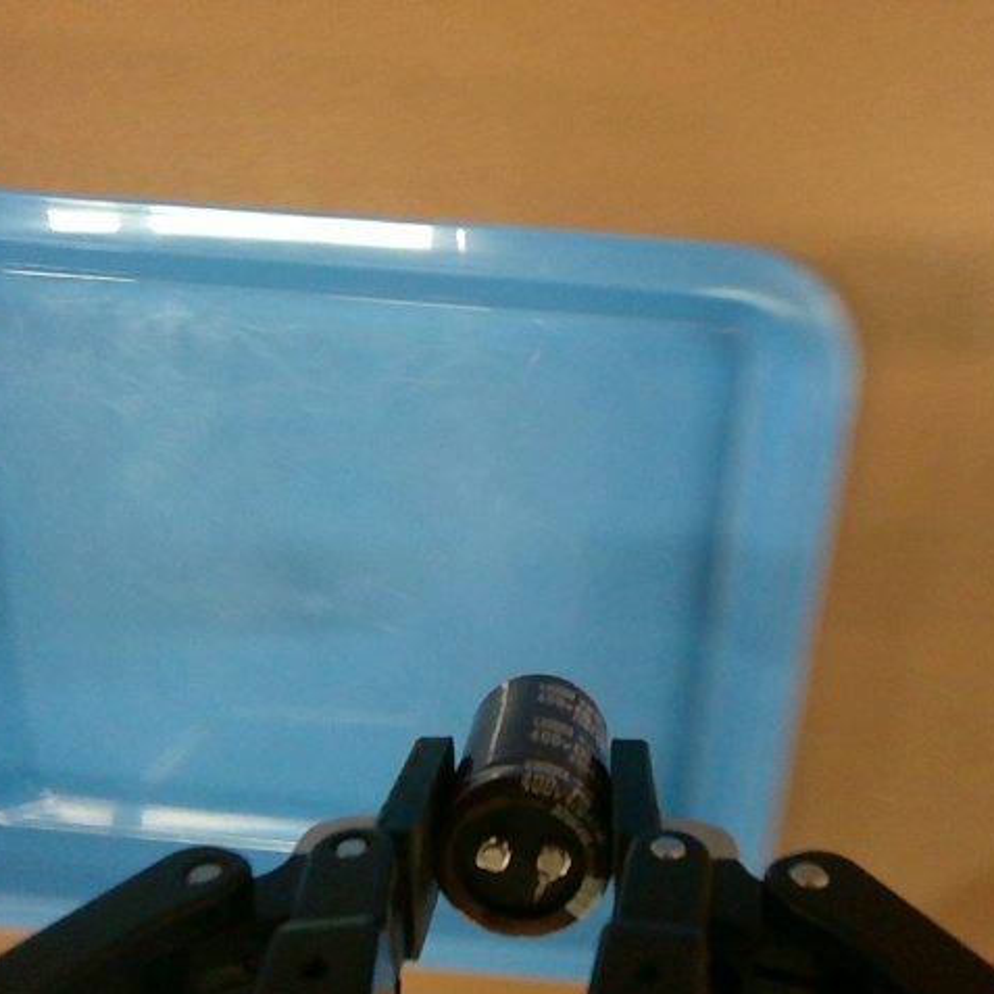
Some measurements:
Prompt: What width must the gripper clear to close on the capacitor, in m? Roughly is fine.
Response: Looks like 0.03 metres.

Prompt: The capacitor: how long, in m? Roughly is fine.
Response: Somewhere around 0.05 metres.

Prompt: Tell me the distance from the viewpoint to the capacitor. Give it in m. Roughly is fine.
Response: 0.13 metres, roughly.

